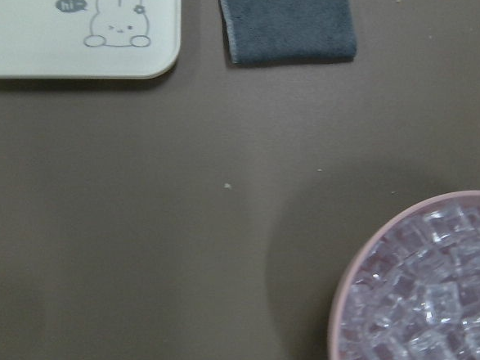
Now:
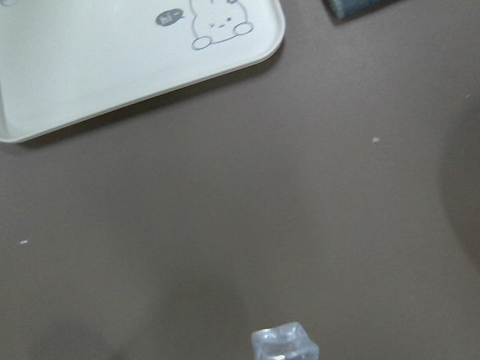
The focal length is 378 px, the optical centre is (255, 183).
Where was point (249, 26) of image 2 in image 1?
[147, 41]
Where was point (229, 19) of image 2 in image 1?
[130, 27]
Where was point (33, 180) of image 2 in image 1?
out of view
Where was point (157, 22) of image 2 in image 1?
[57, 5]
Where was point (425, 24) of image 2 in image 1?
[306, 94]
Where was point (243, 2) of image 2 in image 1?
[149, 15]
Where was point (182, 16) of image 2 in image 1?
[84, 9]
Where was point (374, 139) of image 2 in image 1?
[226, 185]
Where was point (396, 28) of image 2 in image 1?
[280, 89]
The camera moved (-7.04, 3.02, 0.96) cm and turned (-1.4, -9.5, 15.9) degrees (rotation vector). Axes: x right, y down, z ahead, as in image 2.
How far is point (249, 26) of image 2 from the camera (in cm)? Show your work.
Same point in image 1: (147, 41)
Lens distortion: small
Corrected for the turn = (147, 41) rotated by (1.4, 9.5, -15.9) degrees = (177, 62)
Disparity in x = 177 − 249 = -72 px
Pixels from centre = 177 − 255 = -78 px
Depth = (focal length × move right − pixels from centre × move ahead) / disparity = (378 × (-7.04) − (-78) × 0.96) / (-72) = (-2661.12 − (-74.88)) / (-72) = -2586.24 / (-72) = 35.9 cm
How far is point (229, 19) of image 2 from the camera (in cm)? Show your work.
Same point in image 1: (130, 27)
Lens distortion: small
Corrected for the turn = (130, 27) rotated by (1.4, 9.5, -15.9) degrees = (158, 54)
Disparity in x = 158 − 229 = -71 px
Pixels from centre = 158 − 255 = -97 px
Depth = (focal length × move right − pixels from centre × move ahead) / disparity = (378 × (-7.04) − (-97) × 0.96) / (-71) = (-2661.12 − (-93.12)) / (-71) = -2568 / (-71) = 36.2 cm
